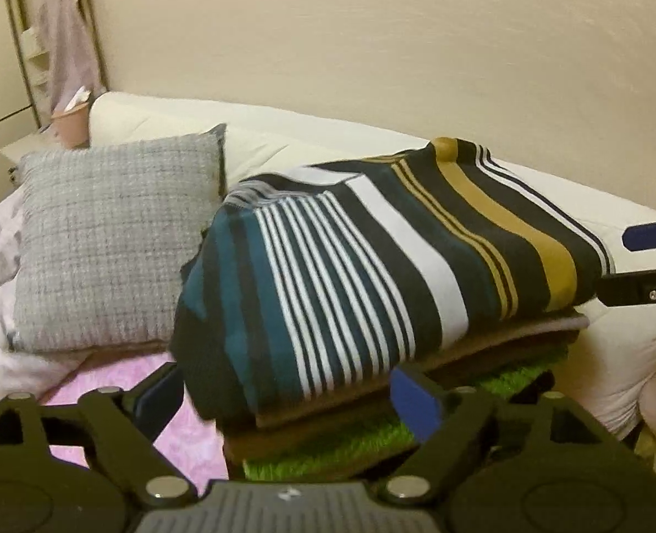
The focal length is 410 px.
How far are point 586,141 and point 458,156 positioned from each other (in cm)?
30.6

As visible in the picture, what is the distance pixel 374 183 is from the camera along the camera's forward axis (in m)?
0.312

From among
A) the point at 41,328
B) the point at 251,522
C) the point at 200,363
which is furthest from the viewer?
the point at 41,328

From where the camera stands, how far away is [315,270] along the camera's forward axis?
0.752 ft

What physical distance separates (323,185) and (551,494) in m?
0.288

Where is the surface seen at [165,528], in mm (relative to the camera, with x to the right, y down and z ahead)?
(-24, 39, 48)

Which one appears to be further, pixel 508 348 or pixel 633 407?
pixel 633 407

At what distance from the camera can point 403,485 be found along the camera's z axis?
6.1 cm

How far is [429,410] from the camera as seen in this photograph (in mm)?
101

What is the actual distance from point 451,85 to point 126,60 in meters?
0.906

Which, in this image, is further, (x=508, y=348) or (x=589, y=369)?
(x=589, y=369)

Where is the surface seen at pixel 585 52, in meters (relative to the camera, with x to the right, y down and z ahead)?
(0.365, -0.297, 0.429)

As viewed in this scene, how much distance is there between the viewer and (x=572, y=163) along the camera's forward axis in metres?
0.521

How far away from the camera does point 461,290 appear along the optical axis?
0.208 metres

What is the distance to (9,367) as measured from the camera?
47.3 cm

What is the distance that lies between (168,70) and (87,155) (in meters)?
0.431

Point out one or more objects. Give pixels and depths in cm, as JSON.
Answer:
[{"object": "green shaggy mat", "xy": [338, 450], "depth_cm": 23.1}]

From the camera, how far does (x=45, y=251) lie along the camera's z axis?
531 millimetres
